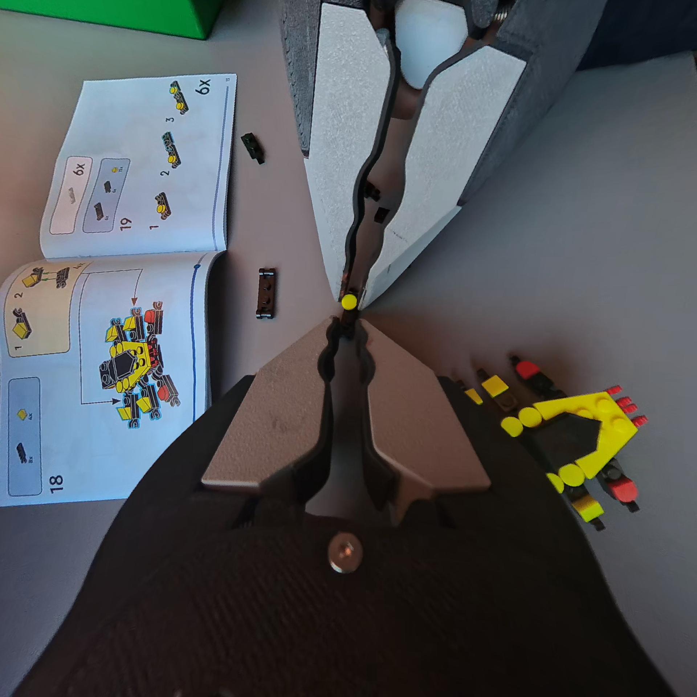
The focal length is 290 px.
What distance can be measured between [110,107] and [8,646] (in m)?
0.29

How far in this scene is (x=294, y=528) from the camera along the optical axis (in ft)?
0.17

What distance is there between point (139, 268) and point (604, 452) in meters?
0.22

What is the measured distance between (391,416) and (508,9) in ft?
0.40

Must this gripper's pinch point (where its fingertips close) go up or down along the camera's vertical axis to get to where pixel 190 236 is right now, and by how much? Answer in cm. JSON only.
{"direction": "up", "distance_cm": 4.8}

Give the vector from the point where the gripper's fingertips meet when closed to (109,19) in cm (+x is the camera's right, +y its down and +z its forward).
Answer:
(-16.7, -21.6, 5.3)

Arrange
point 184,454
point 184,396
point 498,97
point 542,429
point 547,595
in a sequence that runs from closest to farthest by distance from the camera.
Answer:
point 547,595 < point 184,454 < point 498,97 < point 542,429 < point 184,396

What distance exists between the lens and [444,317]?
0.16 metres

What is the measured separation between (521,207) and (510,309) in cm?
6.5

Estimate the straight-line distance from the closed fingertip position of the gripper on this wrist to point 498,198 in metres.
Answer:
0.12

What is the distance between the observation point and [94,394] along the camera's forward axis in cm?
13.7

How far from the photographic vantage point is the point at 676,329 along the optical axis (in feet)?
0.50

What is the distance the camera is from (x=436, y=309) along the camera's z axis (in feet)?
0.52

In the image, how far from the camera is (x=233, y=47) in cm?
20.4

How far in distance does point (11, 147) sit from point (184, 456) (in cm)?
26.1

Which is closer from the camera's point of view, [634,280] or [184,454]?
[184,454]

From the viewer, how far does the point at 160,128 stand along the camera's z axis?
0.19 meters

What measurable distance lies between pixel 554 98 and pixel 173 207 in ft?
0.60

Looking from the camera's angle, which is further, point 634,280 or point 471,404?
point 634,280

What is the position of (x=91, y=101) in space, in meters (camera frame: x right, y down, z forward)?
(-0.170, -0.164, 0.194)

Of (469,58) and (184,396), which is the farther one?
(184,396)

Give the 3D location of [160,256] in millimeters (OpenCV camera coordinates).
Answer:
(-101, -50, 158)

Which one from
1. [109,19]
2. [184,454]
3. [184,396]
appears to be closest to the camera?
[184,454]

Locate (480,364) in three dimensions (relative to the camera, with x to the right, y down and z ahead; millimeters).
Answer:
(68, 8, 150)

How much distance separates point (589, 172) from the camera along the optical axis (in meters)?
0.18

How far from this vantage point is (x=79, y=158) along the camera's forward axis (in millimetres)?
180

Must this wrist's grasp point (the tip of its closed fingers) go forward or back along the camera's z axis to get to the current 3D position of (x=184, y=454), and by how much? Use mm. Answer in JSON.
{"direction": "back", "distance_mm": 82}
